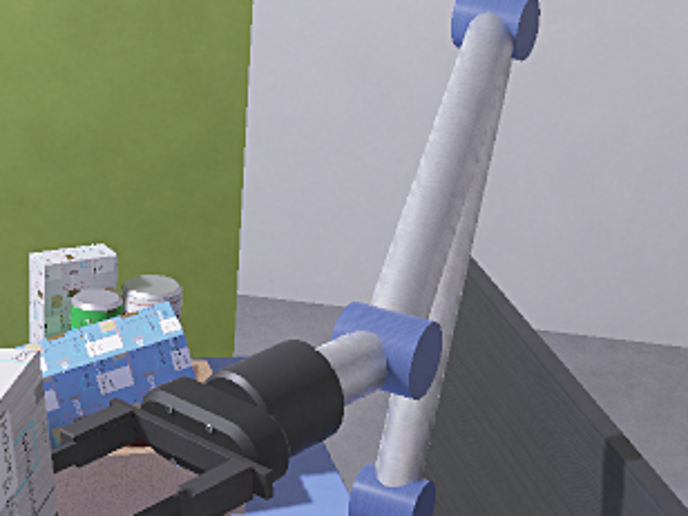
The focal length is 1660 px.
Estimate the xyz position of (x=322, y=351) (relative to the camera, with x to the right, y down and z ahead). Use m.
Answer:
(-0.013, 0.058, 1.023)

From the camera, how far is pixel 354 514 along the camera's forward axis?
54.09 inches

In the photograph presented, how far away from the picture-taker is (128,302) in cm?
182.2

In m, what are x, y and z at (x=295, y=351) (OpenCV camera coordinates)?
(-0.029, 0.056, 0.995)

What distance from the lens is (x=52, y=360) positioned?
1.572 m

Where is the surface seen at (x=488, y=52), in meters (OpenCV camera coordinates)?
(0.111, -0.158, 1.282)

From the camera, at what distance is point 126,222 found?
7.290 ft

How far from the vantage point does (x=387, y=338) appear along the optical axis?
3.420 feet

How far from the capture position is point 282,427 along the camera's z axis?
37.91 inches

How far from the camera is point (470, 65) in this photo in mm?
1268

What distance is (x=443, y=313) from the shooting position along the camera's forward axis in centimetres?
134.9

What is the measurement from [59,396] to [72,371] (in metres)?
0.029

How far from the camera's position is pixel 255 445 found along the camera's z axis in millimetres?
927

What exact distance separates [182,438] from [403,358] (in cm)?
15.8
